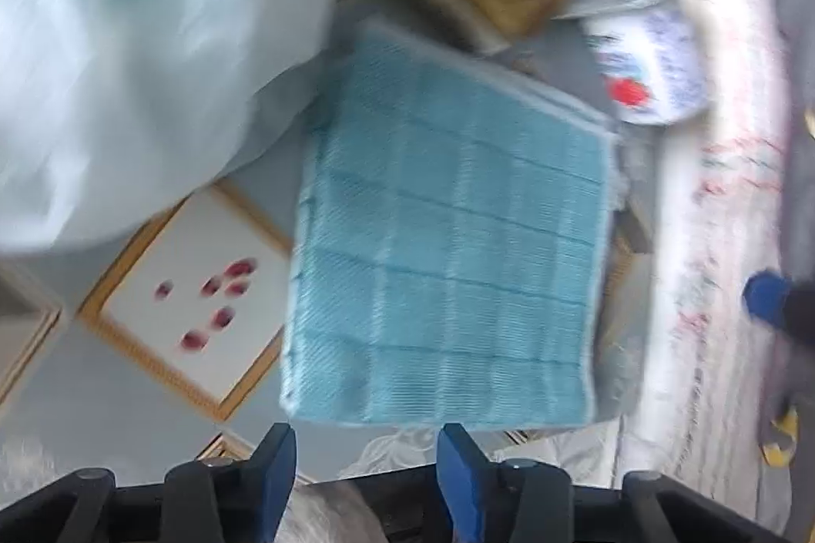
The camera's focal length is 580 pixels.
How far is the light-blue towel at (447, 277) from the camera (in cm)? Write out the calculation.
Actual size ≈ 14.1 cm
Opposite edges: (434, 424), (468, 58)
Size in pixels = √((468 − 434)² + (424 − 58)²) = 368 px
Distance from the camera = focal length × actual size / size in pixels = 580 × 14.1 / 368 = 22.2 cm
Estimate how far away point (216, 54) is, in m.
0.103
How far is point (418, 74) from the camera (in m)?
0.197
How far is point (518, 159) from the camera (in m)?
0.216
